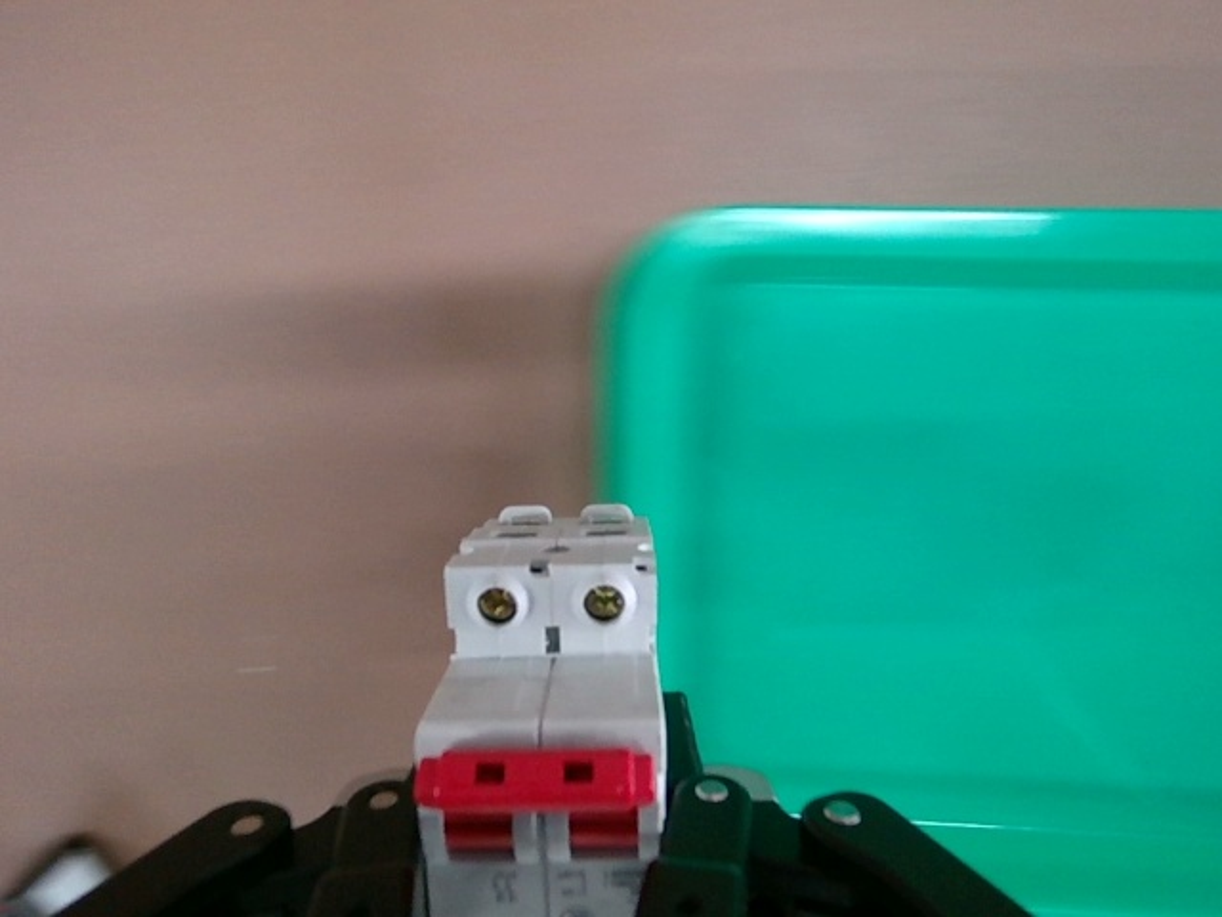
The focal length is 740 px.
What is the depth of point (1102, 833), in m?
0.294
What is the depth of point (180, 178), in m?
0.247
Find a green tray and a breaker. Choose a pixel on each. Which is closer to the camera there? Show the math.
Green tray: at (917, 518), depth: about 26.5 cm
Breaker: at (545, 669), depth: about 12.1 cm
Depths: 12.1 < 26.5
Answer: breaker
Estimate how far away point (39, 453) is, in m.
0.280
